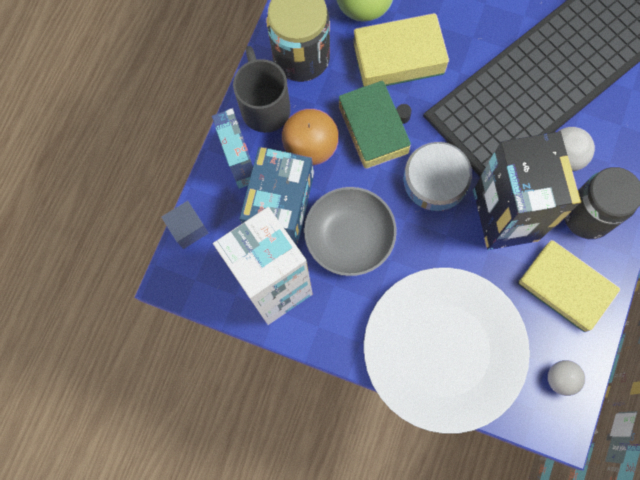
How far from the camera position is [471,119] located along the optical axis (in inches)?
38.18

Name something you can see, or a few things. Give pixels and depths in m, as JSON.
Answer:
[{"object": "can", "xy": [437, 176], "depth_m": 0.932}]

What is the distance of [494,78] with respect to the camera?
3.232 feet

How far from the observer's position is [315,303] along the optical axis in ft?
3.054

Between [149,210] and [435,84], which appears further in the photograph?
[149,210]

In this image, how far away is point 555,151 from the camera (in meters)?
0.794

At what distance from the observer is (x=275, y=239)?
2.456 ft

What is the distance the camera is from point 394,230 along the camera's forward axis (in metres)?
0.922

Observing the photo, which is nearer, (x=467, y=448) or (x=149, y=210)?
(x=467, y=448)

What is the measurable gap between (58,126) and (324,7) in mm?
1151

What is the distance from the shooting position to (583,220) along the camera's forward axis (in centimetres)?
89.3

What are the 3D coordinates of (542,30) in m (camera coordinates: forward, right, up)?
(1.000, 0.303, 0.285)

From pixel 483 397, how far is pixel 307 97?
17.94 inches

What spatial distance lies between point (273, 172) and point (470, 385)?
35.5cm

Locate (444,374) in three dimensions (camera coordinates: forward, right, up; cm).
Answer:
(90.1, 15.3, -16.5)

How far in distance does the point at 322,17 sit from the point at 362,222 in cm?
26.1

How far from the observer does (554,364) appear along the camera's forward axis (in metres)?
0.880

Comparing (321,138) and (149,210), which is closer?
(321,138)
